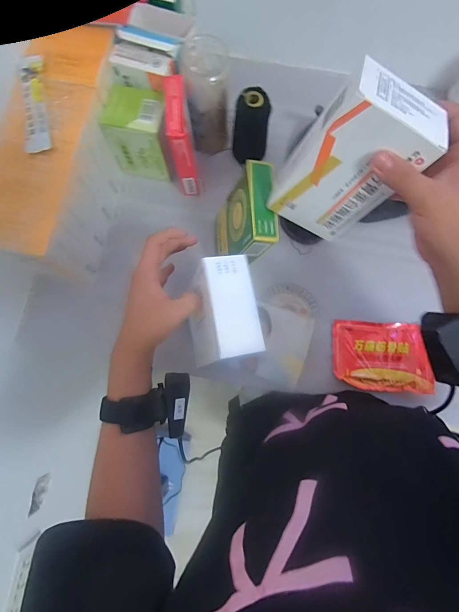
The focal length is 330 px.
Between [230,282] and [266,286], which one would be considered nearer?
[230,282]

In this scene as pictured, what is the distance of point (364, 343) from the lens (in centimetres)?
47.8

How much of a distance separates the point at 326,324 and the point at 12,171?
0.440m

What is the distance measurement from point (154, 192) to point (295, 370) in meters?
0.348

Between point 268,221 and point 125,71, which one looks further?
point 125,71

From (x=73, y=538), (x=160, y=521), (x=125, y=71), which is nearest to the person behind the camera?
(x=73, y=538)

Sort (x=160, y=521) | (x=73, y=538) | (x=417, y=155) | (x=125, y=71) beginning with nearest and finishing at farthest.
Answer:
(x=417, y=155)
(x=73, y=538)
(x=160, y=521)
(x=125, y=71)

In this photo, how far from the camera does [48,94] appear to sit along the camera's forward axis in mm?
389

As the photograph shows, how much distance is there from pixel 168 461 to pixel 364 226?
1.049 meters

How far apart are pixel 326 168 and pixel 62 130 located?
0.306m

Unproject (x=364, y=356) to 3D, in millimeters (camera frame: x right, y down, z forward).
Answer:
(193, 72, 473)

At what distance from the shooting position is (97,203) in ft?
1.511

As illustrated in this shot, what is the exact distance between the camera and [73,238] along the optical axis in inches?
15.99

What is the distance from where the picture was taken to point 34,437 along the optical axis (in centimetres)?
59.7

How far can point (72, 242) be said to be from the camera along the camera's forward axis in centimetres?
40.5

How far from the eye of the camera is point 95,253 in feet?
1.589

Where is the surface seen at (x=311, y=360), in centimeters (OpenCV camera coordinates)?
(11.2, 7.4, 45.2)

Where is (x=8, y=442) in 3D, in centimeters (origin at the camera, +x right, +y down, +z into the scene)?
(-35.2, 21.7, 52.7)

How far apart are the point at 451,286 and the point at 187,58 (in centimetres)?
39.2

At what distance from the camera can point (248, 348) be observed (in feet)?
1.089

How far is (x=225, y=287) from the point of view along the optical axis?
34.0 centimetres

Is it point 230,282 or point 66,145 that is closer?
point 230,282

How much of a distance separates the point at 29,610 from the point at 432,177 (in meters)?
0.451
